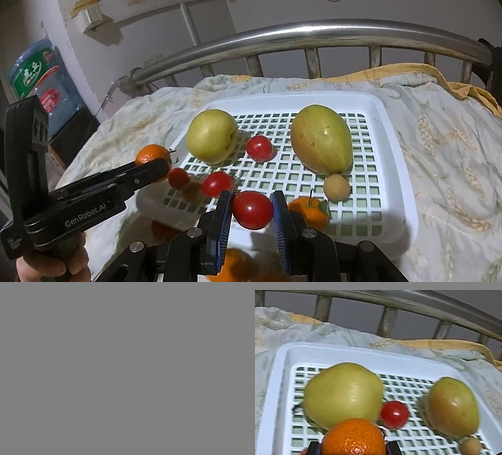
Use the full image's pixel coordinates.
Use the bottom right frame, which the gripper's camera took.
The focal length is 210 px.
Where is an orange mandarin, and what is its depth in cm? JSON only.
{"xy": [352, 450], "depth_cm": 10.2}
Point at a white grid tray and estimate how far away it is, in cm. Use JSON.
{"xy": [274, 397], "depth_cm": 20.3}
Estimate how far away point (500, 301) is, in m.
1.381
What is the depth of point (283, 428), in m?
0.204
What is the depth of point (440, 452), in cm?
22.9
